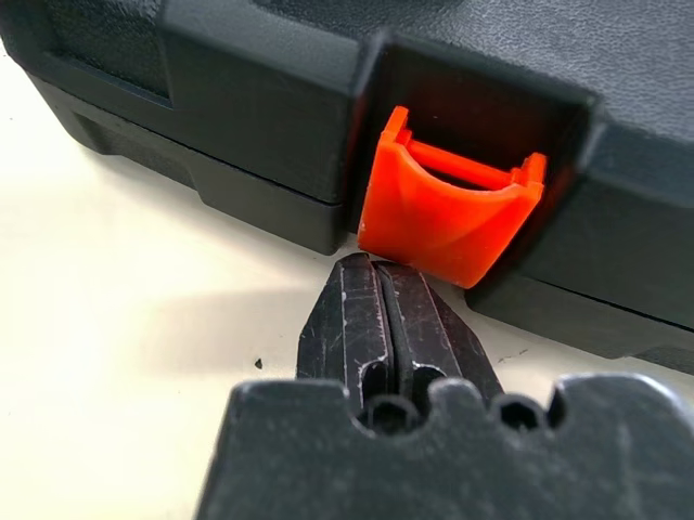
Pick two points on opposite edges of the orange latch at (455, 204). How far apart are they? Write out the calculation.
Real span ≈ 2.5 cm
Endpoints: (369, 175), (519, 227)
Apparent span = √((519 - 369)² + (227 - 175)²) = 159 px
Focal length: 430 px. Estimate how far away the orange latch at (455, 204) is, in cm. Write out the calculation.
Distance from the camera = focal length × real span / apparent span = 430 × 2.5 / 159 = 6.8 cm
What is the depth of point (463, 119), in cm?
6.8
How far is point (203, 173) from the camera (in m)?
0.096
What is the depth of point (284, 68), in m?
0.065
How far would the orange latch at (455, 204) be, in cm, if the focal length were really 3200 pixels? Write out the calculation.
Distance from the camera = focal length × real span / apparent span = 3200 × 2.5 / 159 = 50.3 cm
